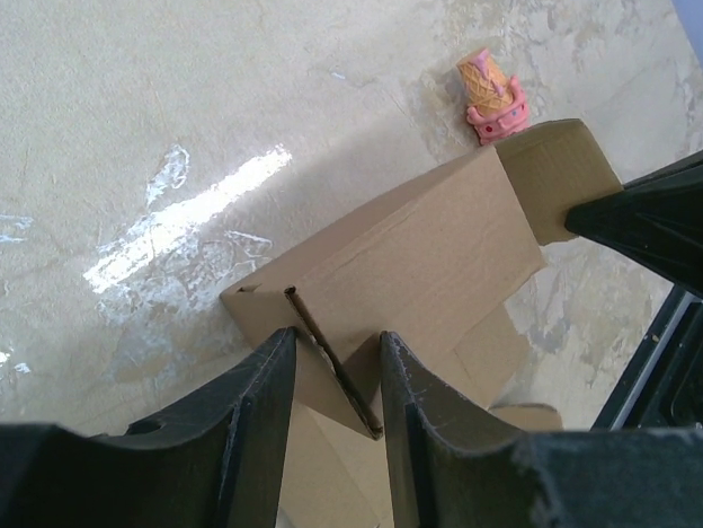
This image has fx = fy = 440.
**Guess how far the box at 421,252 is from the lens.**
157 mm

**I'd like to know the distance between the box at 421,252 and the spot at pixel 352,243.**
28 mm

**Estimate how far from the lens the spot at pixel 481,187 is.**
174 mm

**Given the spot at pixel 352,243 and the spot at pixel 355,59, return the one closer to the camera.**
the spot at pixel 352,243

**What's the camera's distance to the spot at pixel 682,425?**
378 mm

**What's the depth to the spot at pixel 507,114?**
285 mm

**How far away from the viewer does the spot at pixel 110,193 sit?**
206 mm

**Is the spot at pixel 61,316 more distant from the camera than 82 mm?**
yes

